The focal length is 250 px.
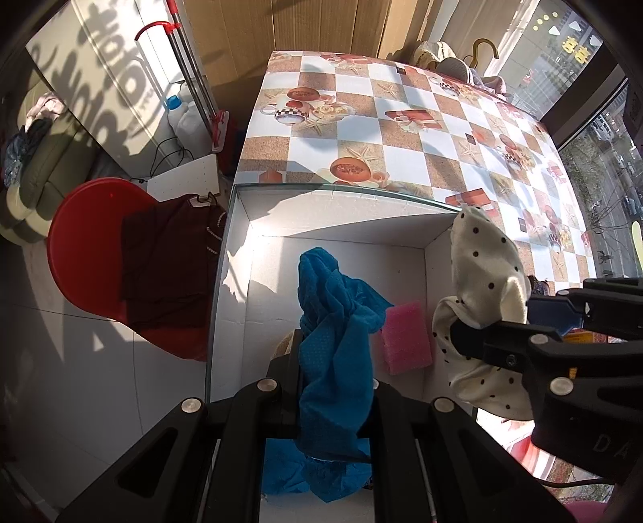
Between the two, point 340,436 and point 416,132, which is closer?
point 340,436

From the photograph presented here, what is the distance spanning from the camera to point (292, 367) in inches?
3.37

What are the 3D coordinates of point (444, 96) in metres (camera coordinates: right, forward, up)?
(0.263, 0.354, 0.364)

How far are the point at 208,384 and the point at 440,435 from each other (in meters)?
0.142

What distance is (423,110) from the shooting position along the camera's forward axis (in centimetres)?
34.0

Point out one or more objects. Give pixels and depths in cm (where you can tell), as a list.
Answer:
- maroon garment (169, 258): 49.2 cm
- red stool (89, 250)
- pink sponge (406, 338): 23.2 cm
- open white box (342, 209): 21.3 cm
- cream cloth (482, 274): 8.0 cm
- blue mesh cloth (338, 322)

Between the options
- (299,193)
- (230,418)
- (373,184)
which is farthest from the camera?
(373,184)

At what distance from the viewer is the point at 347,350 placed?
74 mm

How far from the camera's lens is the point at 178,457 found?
0.043m

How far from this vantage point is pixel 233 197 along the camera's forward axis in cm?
17.7

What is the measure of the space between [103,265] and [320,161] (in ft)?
1.711

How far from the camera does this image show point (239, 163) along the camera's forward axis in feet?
0.964

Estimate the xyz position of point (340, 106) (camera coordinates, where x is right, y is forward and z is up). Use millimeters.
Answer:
(39, 328, 268)

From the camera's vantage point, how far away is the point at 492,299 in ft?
0.249

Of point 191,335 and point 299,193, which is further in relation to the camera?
point 191,335

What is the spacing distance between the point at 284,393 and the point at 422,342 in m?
0.198

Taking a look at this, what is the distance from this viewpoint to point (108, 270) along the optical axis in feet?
1.410

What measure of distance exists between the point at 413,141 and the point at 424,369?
0.319 m
